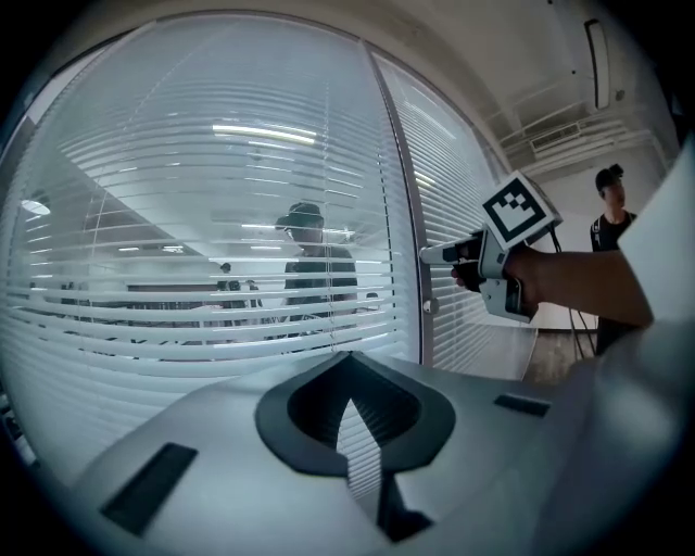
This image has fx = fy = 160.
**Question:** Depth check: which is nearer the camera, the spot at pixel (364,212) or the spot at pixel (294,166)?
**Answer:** the spot at pixel (294,166)

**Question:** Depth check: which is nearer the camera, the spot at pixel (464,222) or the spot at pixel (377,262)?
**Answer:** the spot at pixel (377,262)

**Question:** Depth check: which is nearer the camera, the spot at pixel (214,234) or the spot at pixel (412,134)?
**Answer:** the spot at pixel (214,234)

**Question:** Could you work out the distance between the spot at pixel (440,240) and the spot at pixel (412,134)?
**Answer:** 319mm

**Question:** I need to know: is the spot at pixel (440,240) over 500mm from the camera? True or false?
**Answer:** false

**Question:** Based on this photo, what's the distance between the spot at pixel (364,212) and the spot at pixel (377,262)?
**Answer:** 85mm

